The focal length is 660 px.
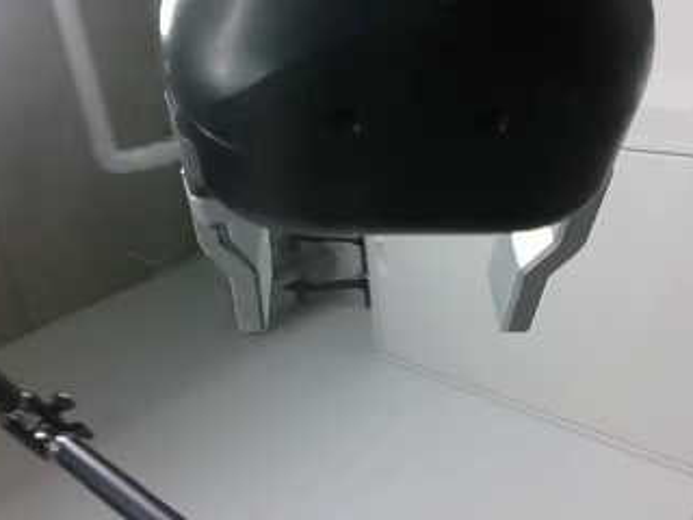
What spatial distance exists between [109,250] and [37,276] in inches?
11.43

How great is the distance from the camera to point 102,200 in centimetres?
247.8

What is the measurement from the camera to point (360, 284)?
2194 mm

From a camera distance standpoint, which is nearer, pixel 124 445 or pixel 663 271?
pixel 663 271

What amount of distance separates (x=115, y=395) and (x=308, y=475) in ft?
2.290

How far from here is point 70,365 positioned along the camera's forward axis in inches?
82.19

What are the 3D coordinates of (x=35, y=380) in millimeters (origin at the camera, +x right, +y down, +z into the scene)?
(-959, 371, 2013)

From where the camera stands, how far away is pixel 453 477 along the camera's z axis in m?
1.517

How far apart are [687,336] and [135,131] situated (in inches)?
75.62

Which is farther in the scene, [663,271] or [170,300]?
[170,300]

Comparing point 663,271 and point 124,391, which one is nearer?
point 663,271

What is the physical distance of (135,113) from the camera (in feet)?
7.896

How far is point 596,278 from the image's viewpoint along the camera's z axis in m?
1.423

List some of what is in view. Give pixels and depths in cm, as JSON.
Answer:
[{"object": "small clip", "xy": [42, 417], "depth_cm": 65.3}]

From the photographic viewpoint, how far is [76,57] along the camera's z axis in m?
1.467

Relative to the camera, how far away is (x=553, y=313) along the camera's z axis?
1.525 m

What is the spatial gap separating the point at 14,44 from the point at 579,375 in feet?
6.490

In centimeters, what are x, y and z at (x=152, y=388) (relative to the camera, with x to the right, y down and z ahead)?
(-57.5, 38.2, 193.6)
